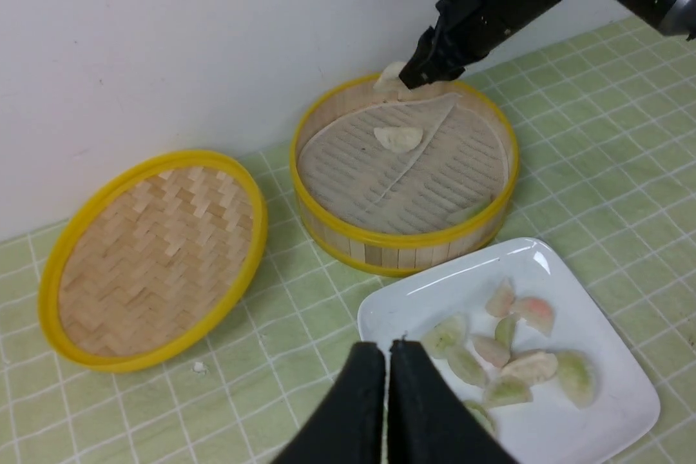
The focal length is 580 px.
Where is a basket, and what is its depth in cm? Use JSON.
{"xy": [149, 271], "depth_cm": 63.1}
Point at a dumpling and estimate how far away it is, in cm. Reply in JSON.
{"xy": [533, 366], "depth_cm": 55.2}
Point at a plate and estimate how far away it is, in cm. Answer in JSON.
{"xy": [550, 432], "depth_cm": 53.7}
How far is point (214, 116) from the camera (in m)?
0.685
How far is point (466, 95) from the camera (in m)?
0.711
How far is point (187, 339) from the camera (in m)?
0.532
